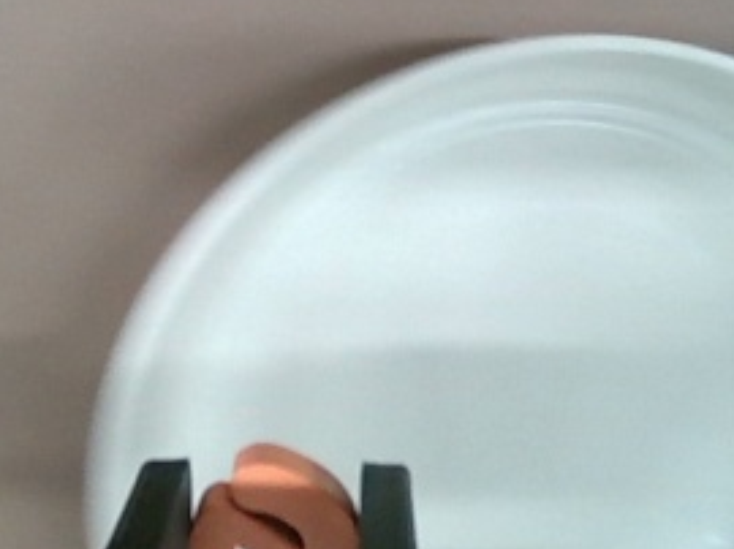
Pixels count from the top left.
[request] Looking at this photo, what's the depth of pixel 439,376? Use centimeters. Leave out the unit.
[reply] 24.6
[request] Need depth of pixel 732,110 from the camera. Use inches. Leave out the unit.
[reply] 8.6
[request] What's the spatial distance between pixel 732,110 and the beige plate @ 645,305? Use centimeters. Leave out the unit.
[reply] 5.1
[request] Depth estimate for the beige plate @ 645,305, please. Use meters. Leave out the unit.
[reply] 0.246
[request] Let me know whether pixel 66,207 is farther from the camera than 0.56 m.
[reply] No.
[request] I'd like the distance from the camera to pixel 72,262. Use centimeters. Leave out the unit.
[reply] 23.1
